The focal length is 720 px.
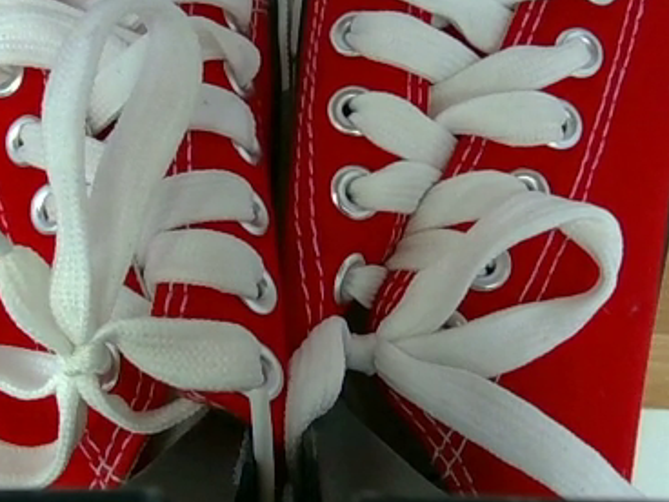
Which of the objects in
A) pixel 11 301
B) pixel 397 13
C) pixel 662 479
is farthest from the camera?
pixel 662 479

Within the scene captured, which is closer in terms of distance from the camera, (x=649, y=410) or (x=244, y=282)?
(x=244, y=282)

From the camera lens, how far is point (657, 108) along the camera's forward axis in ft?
0.446

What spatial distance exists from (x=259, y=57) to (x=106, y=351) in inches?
2.49

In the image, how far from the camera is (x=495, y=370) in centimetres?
11.9

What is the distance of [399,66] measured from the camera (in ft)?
0.436

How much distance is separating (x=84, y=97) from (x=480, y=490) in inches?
3.45

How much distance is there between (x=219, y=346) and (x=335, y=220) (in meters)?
0.034

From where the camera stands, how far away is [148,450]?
0.108 meters

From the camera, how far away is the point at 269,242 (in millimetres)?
120

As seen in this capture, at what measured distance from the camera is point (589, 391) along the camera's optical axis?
126mm

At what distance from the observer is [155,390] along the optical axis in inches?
4.23

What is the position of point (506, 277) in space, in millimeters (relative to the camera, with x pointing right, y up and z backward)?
(29, -5, -123)

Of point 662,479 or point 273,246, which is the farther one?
point 662,479

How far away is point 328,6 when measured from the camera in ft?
0.441

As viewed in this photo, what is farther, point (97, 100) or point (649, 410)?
point (649, 410)

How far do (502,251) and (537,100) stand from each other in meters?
0.029

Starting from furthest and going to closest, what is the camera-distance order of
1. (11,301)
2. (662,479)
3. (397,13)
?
1. (662,479)
2. (397,13)
3. (11,301)

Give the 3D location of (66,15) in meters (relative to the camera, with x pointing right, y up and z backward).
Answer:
(-0.049, 0.043, -0.129)

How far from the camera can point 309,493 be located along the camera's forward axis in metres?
0.085

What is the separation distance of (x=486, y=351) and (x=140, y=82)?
70 mm

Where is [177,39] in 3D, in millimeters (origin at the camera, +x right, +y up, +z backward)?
(-26, 34, -116)

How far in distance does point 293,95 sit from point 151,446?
74 mm
